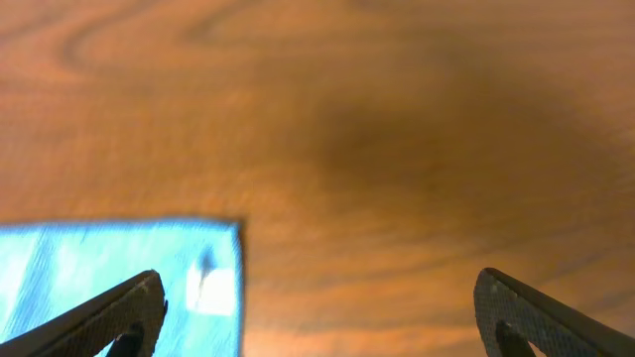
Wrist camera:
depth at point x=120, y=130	9.4 inches
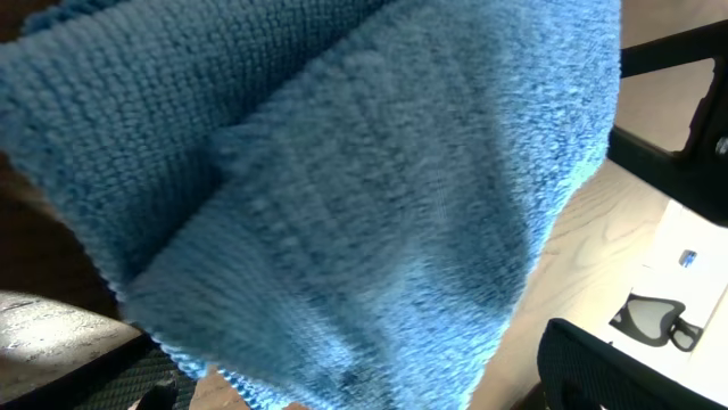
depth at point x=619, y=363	2.7 inches
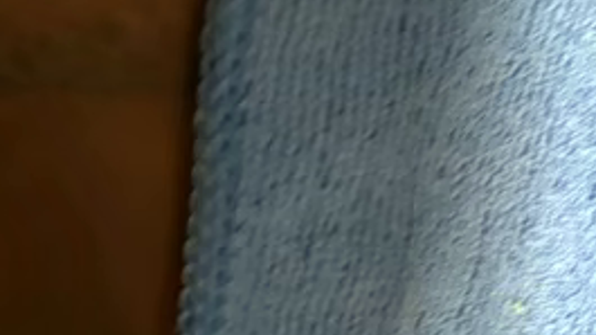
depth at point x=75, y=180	3.1 inches
